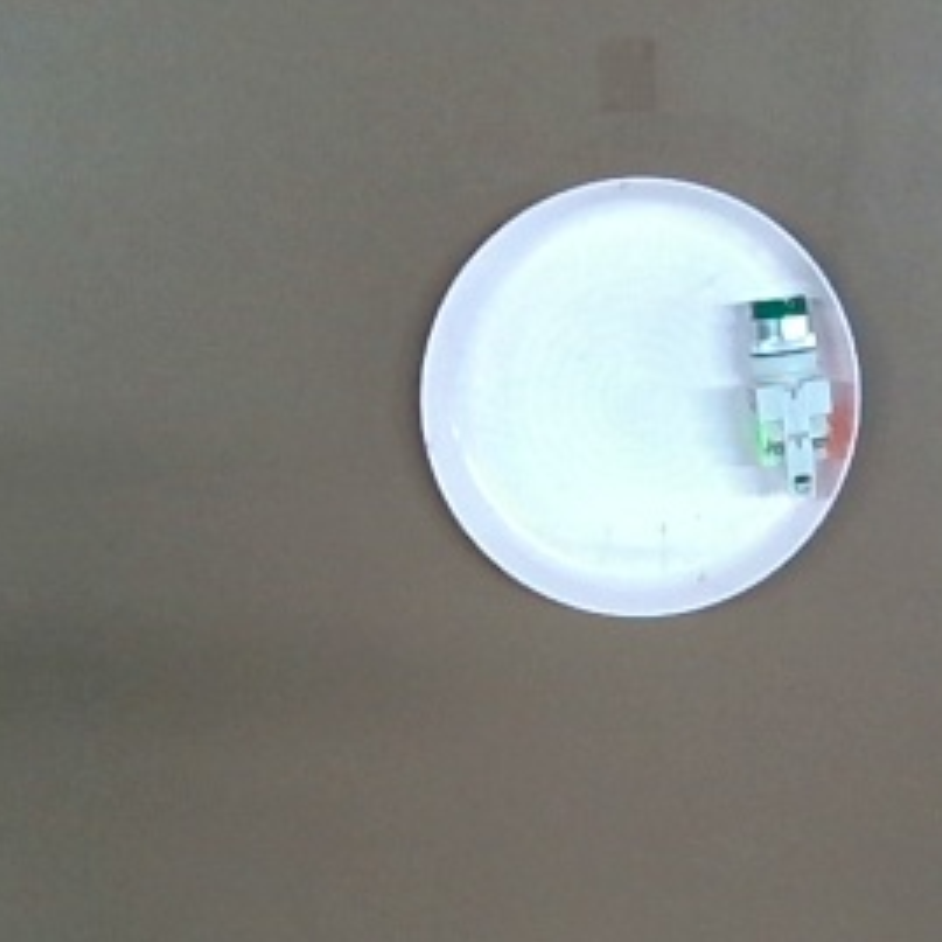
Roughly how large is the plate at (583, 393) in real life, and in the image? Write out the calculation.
Real size ≈ 18.5 cm
Edge pixels: (421, 397), (859, 397)
Size in pixels = 859 - 421 = 438 px
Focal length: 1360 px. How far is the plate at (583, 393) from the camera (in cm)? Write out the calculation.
Depth = focal length · real size / size in pixels = 1360 · 18.5 / 438 = 57.4 cm
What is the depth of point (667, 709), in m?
0.613
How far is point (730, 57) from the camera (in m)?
0.562
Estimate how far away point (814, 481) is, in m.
0.558
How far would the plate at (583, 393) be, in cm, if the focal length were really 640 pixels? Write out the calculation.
Depth = focal length · real size / size in pixels = 640 · 18.5 / 438 = 27.0 cm
